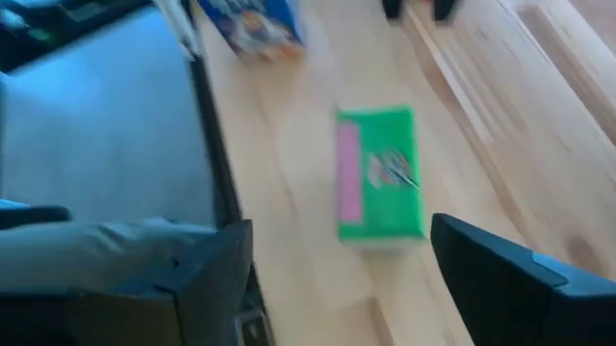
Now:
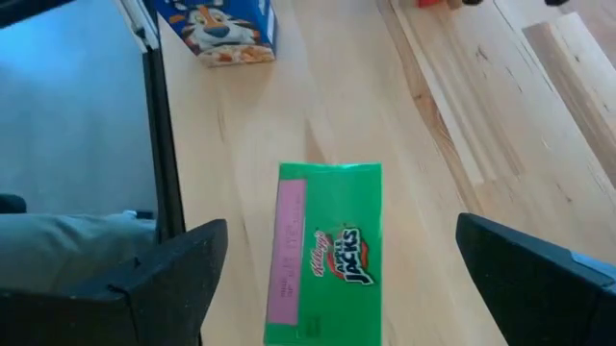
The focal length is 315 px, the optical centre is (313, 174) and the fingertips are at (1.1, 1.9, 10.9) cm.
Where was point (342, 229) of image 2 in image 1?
[389, 152]
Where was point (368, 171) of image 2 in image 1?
[403, 112]
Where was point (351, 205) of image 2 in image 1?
[394, 136]
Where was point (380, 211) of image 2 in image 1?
[415, 140]
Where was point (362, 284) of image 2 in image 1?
[409, 189]
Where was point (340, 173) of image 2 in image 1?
[383, 114]
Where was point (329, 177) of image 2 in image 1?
[376, 118]
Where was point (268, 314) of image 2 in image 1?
[340, 218]
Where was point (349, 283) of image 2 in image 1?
[399, 189]
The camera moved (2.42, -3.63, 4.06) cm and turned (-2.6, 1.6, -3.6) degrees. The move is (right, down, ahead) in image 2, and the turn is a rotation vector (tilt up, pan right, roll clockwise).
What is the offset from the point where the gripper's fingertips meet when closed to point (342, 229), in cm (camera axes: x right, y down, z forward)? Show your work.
In image 1: (389, 152)
Lens distortion: small
With the camera's turn undone = (389, 152) rotated by (2.6, -1.6, 3.6) degrees = (382, 142)
Parallax in y = 142 - 229 = -87 px
Pixels from centre = 142 - 174 = -32 px
Depth = (focal length × move down - pixels from centre × move ahead) / parallax = (315 × (-3.63) - (-32) × 4.06) / (-87) = (-1143.45 - (-129.92)) / (-87) = -1013.53 / (-87) = 11.6 cm
Right of the camera = (x - centre x) × depth / focal length = (342 - 313) × 11.6 / 315 = 1.1 cm
Down from the camera = (y - centre y) × depth / focal length = (229 - 174) × 11.6 / 315 = 2.0 cm
Offset = (right, down, depth) - fingertips = (1.1, 2.0, 11.6) - (1.1, 1.9, 10.9) = (0.0, 0.1, 0.7) cm
Between the fingers? maybe
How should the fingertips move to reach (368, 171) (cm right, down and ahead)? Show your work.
In image 1: (403, 112)
Lens distortion: small
With the camera's turn undone = (403, 112) rotated by (2.6, -1.6, 3.6) degrees = (399, 103)
Parallax in y = 103 - 171 = -68 px
Pixels from centre = 103 - 174 = -71 px
Depth = (focal length × move down - pixels from centre × move ahead) / parallax = (315 × (-3.63) - (-71) × 4.06) / (-68) = (-1143.45 - (-288.26)) / (-68) = -855.19 / (-68) = 12.6 cm
Right of the camera = (x - centre x) × depth / focal length = (368 - 313) × 12.6 / 315 = 2.2 cm
Down from the camera = (y - centre y) × depth / focal length = (171 - 174) × 12.6 / 315 = -0.1 cm
Offset = (right, down, depth) - fingertips = (2.2, -0.1, 12.6) - (1.1, 1.9, 10.9) = (1.1, -2.0, 1.7) cm
Between the fingers? no
